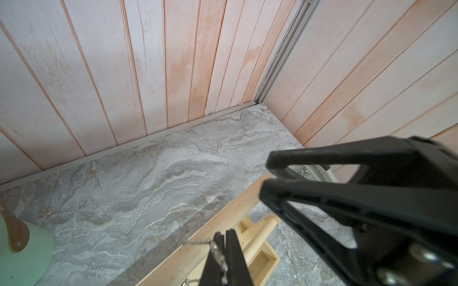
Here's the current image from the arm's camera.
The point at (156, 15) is 26.0 cm above the countertop.
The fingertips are 28.5 cm off the countertop.
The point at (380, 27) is 34.2 cm above the countertop.
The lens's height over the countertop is 38.7 cm.
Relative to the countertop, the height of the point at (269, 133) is 0.0 cm.
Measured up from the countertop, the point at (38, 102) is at 14.4 cm.
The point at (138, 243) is 0.0 cm above the countertop.
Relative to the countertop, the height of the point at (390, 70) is 29.2 cm.
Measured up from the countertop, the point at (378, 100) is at 23.0 cm.
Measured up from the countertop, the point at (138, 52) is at 20.3 cm.
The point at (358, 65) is 26.5 cm above the countertop.
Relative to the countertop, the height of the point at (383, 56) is 30.6 cm.
